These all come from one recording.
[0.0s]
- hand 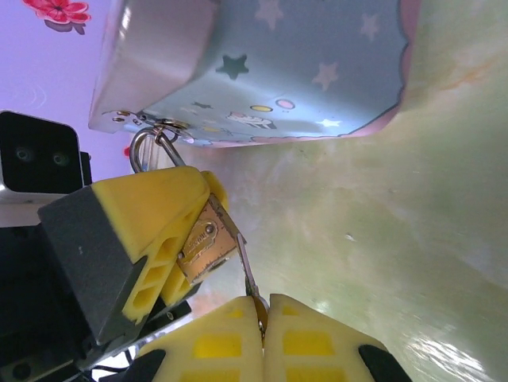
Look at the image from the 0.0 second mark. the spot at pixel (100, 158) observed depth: 679 mm
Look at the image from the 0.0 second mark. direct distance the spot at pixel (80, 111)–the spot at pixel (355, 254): 710 mm
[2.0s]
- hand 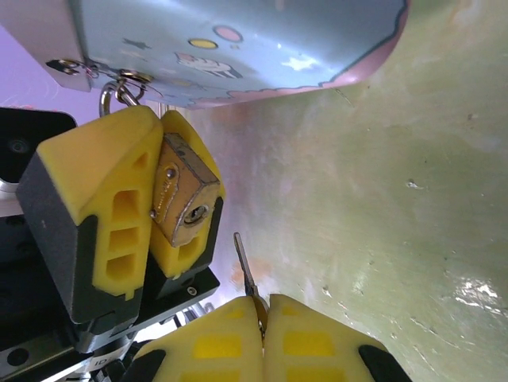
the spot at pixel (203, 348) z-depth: 72 mm
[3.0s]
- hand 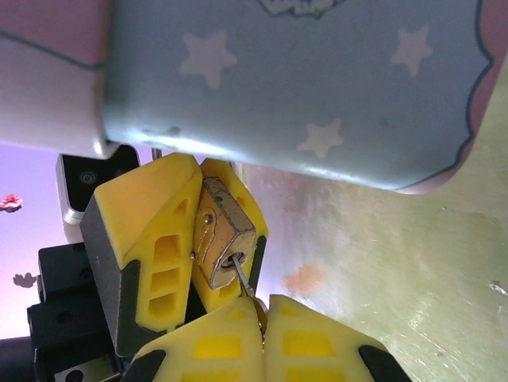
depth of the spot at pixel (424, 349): 111 mm
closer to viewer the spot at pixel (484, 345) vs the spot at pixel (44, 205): the spot at pixel (484, 345)
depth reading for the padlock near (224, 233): 94 mm
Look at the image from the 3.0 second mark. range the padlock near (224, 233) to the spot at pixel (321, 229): 102 mm
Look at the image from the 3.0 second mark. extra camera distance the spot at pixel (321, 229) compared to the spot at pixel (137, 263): 87 mm
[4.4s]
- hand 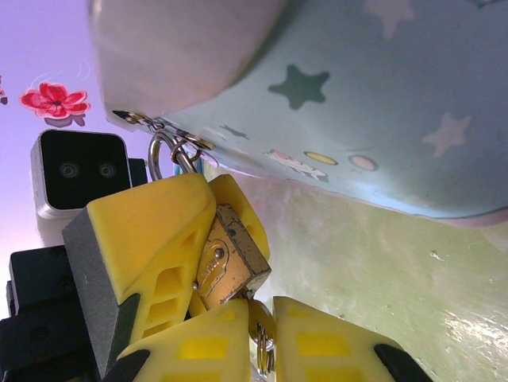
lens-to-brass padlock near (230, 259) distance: 88 mm
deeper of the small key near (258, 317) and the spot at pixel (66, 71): the spot at pixel (66, 71)
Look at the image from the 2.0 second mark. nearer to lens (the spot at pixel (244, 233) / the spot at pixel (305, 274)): the spot at pixel (305, 274)
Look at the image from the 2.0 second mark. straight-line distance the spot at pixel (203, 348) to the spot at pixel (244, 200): 160 mm
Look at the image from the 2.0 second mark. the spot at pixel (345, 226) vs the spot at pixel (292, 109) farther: the spot at pixel (292, 109)
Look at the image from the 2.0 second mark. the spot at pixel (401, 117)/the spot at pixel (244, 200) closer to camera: the spot at pixel (401, 117)
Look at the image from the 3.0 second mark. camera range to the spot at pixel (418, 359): 114 mm
